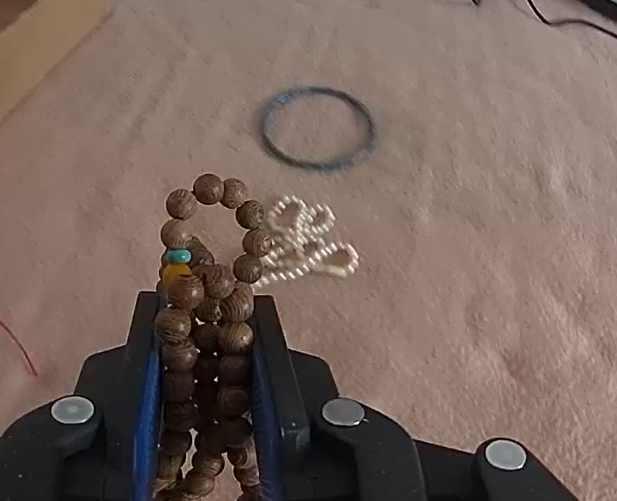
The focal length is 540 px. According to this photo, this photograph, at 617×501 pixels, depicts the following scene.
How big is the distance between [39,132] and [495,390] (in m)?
0.311

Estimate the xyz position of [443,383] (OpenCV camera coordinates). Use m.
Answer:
(0.065, 0.064, 0.246)

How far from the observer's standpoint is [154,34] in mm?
375

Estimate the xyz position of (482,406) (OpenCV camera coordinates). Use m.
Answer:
(0.084, 0.075, 0.241)

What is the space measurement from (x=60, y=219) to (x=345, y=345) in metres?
0.169

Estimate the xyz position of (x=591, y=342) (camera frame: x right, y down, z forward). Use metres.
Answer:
(0.153, 0.054, 0.259)

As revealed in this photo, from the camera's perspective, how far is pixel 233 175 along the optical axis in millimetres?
304

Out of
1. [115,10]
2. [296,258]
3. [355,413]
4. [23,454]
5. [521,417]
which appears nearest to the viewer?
[23,454]

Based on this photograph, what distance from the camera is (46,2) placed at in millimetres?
303

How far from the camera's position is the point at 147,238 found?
27.8cm

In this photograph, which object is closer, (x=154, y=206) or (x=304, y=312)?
(x=304, y=312)

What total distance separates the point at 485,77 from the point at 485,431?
0.817 ft

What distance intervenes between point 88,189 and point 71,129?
2.20 inches

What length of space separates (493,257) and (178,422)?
0.219m

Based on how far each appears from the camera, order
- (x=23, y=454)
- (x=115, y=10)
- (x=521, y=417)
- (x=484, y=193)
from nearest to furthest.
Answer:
(x=23, y=454) < (x=521, y=417) < (x=484, y=193) < (x=115, y=10)

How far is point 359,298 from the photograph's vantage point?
0.876 ft

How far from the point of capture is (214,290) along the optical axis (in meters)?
0.112

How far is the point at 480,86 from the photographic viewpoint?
0.360 metres

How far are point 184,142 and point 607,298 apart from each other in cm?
26.8

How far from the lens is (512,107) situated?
35.0 centimetres

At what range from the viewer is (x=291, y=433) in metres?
0.082

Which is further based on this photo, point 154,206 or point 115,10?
point 115,10
